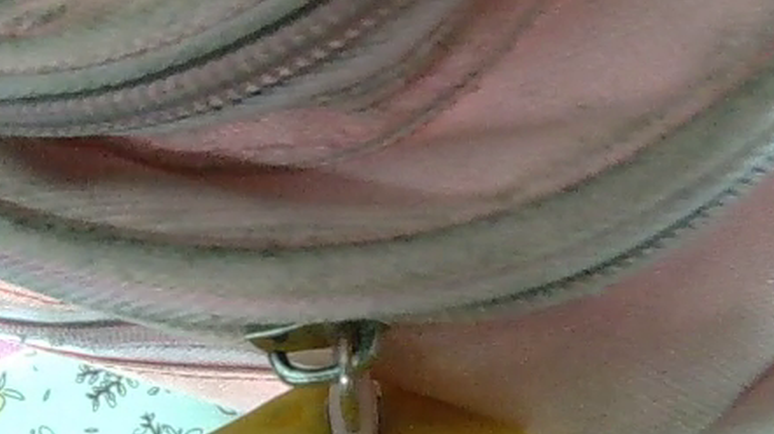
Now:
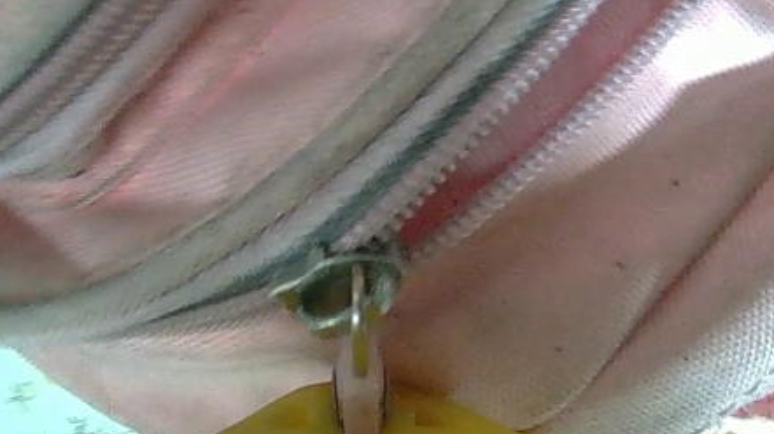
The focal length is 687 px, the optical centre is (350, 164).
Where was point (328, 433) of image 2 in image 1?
on the gripper
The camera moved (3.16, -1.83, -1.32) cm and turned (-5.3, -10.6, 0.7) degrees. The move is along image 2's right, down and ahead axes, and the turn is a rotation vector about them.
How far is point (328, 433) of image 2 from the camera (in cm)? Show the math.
In image 1: it moves with the camera, so can't triangulate
Estimated depth ≈ 7.7 cm
